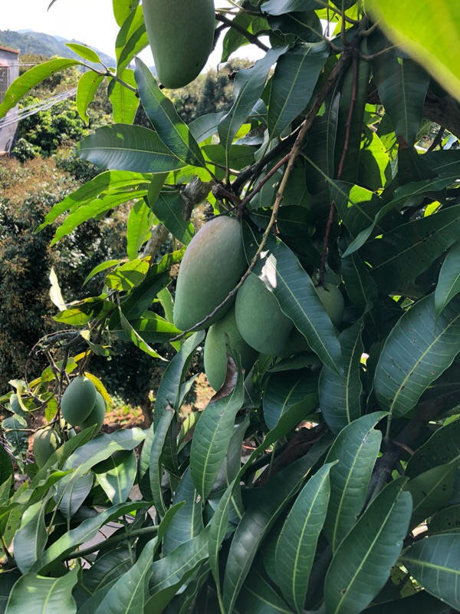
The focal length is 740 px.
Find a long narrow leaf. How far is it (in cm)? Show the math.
Position in the image: (350, 474)
Endpoints: (332, 548), (369, 414)
Span in pixels = sqrt((369 - 332)**2 + (548 - 414)**2) = 139 px
Real span ~ 12.3 cm
Depth = focal length * real span / span in pixels = 740 * 12.3 / 139 = 65.5 cm
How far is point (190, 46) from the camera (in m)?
0.774
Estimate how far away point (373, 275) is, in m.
0.809
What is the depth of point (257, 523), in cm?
69.9
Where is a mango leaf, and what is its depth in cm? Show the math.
Position in the image: (295, 296)
Endpoints: (246, 224), (343, 374)
Span in pixels = sqrt((343 - 246)**2 + (374 - 224)**2) = 179 px
Real span ~ 18.0 cm
Depth = focal length * real span / span in pixels = 740 * 18.0 / 179 = 74.4 cm
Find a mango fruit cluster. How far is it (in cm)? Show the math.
Position in the image: (241, 311)
Endpoints: (186, 250), (286, 356)
Span in pixels = sqrt((286 - 186)**2 + (356 - 250)**2) = 146 px
Real span ~ 15.8 cm
Depth = focal length * real span / span in pixels = 740 * 15.8 / 146 = 80.1 cm
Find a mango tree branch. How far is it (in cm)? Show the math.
Position in the image: (284, 181)
Endpoints: (176, 340), (346, 52)
Span in pixels = sqrt((346 - 176)**2 + (340 - 52)**2) = 334 px
Real span ~ 35.1 cm
Depth = focal length * real span / span in pixels = 740 * 35.1 / 334 = 77.8 cm
